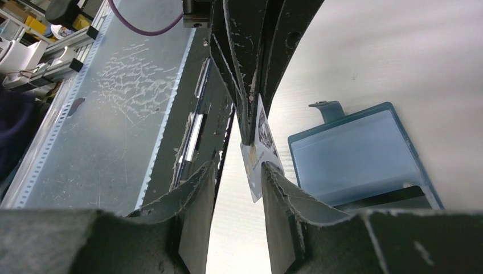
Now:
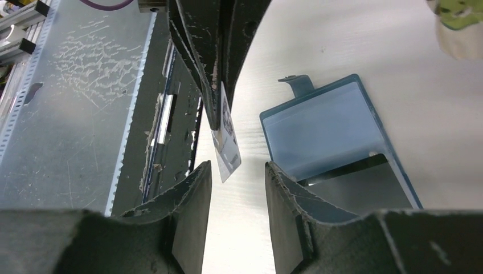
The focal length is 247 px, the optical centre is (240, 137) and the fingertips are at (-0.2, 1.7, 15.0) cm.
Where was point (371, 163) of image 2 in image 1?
[406, 195]
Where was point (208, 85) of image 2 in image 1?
[245, 96]
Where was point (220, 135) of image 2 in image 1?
[254, 151]
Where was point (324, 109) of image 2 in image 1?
[355, 136]
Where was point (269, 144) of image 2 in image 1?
[297, 168]
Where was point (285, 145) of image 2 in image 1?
[314, 171]
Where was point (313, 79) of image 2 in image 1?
[344, 105]
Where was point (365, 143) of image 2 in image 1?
[399, 174]
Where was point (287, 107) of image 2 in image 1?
[316, 132]
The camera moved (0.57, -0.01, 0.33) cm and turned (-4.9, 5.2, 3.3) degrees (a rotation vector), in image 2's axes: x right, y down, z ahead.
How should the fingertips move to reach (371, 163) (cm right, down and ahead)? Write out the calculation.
Match in image 1: (406, 195)
Lens distortion: small
Without the rotation = (406, 195) rotated by (4.9, -5.2, -3.3) degrees = (375, 162)
Parallax in x = 375 - 371 = 4 px, too small to triangulate
Depth ≈ 19.9 cm
Right of the camera = (x - centre x) · depth / focal length = (371 - 240) · 19.9 / 247 = 10.6 cm
Down from the camera = (y - centre y) · depth / focal length = (163 - 137) · 19.9 / 247 = 2.1 cm
From the fingertips = (right, down, depth) - fingertips = (10.6, 2.1, 19.9) - (-0.2, 1.7, 15.0) = (10.8, 0.4, 4.9) cm
If I closed now, would that point be between the fingertips? no
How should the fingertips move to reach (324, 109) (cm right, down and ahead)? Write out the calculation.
Match in image 1: (355, 136)
Lens distortion: small
Without the rotation = (355, 136) rotated by (4.9, -5.2, -3.3) degrees = (328, 109)
Parallax in x = 328 - 324 = 4 px, too small to triangulate
Depth ≈ 23.0 cm
Right of the camera = (x - centre x) · depth / focal length = (324 - 240) · 23.0 / 247 = 7.8 cm
Down from the camera = (y - centre y) · depth / focal length = (109 - 137) · 23.0 / 247 = -2.6 cm
From the fingertips = (right, down, depth) - fingertips = (7.8, -2.6, 23.0) - (-0.2, 1.7, 15.0) = (8.0, -4.3, 8.0) cm
If I closed now, would that point be between the fingertips? no
